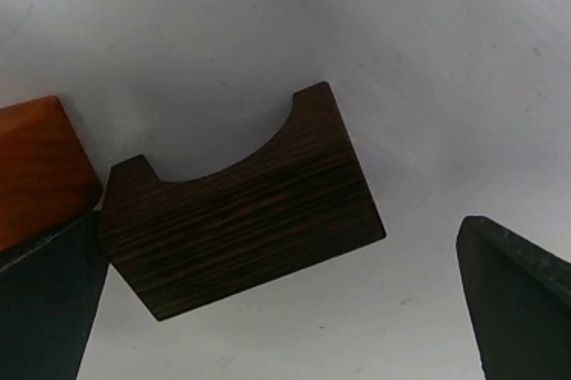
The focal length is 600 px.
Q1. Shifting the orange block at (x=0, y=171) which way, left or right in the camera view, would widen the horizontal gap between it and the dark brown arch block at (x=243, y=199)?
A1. left

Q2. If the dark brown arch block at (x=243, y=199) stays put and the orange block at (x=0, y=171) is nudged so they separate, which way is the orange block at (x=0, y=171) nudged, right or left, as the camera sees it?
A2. left

